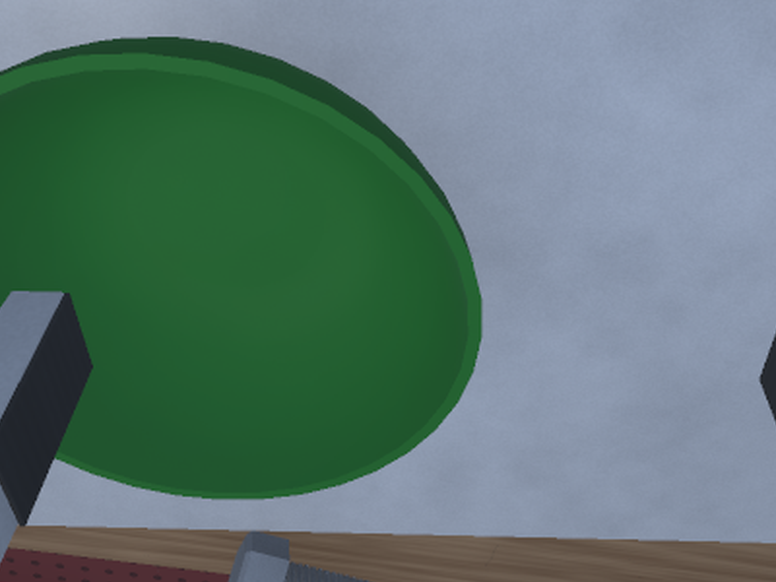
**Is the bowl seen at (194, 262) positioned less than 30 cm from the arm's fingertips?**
yes

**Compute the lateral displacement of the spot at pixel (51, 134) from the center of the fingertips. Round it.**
9 cm left

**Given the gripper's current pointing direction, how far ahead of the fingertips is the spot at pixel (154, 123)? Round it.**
8 cm

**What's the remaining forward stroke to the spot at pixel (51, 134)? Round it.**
8 cm

